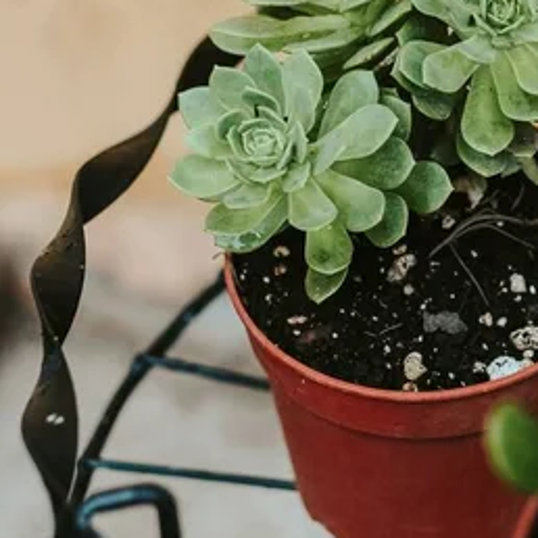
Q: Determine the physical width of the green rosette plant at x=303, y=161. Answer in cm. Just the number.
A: 6.6
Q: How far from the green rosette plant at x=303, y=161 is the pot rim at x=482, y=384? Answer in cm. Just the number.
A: 6.9
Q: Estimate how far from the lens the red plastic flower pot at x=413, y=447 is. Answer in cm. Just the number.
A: 50.7
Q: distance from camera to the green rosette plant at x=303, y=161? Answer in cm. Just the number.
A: 49.3
